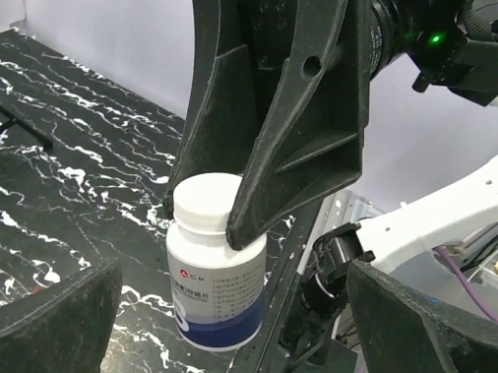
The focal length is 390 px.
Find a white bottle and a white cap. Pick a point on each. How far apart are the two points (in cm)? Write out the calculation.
White bottle: at (217, 279), depth: about 17.9 cm
White cap: at (203, 197), depth: about 17.5 cm
Difference in the image plane: about 3.8 cm
Depth difference = 17.9 - 17.5 = 0.4 cm
Straight-line distance = sqrt(difference in the image plane^2 + depth difference^2) = sqrt(3.8^2 + 0.4^2) = 3.8 cm
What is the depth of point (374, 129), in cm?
70.2
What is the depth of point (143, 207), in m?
0.61
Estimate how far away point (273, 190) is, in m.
0.17
